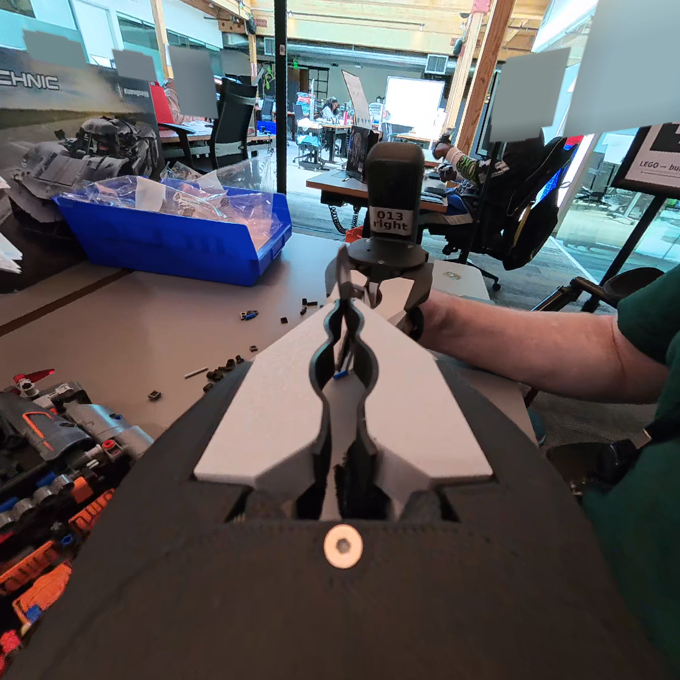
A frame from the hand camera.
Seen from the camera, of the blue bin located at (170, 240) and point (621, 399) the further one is the blue bin located at (170, 240).
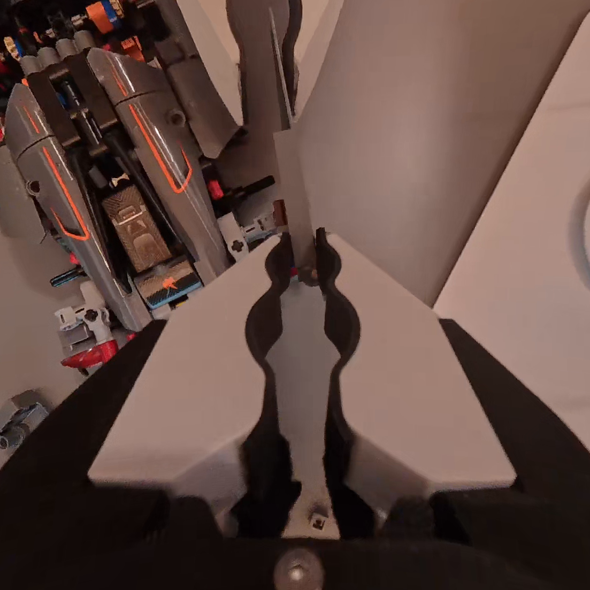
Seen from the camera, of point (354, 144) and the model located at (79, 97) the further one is point (354, 144).
